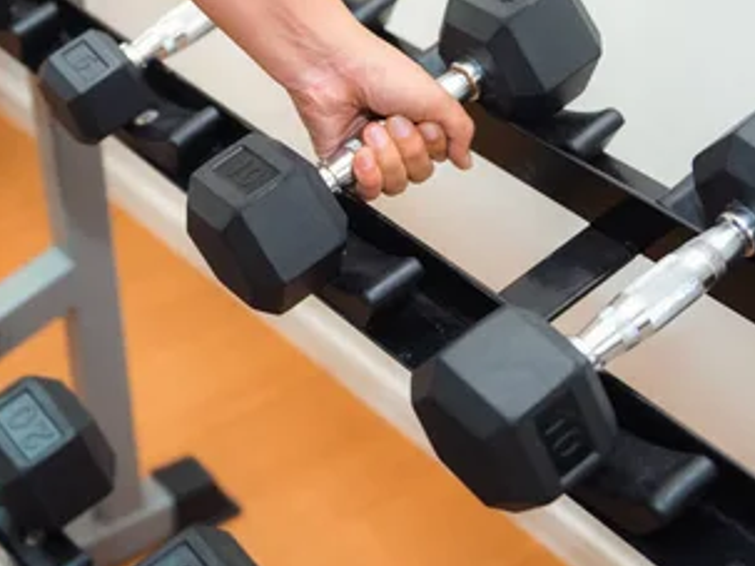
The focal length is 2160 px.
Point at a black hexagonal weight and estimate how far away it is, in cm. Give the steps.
Position in the image: (514, 410)
Edge pixels: (447, 347), (584, 474)
Size in the image = √((584 − 447)² + (474 − 347)²) = 187 px
Real size ≈ 8.4 cm
Distance = focal length × real size ÷ size in the image = 2160 × 8.4 ÷ 187 = 97.0 cm
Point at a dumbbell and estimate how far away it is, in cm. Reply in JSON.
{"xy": [551, 377], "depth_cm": 96.4}
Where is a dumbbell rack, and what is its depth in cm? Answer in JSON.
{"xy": [98, 390], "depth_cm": 155.4}
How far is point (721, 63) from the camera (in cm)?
130.7
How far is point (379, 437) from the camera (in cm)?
175.6
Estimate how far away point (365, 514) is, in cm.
168.2
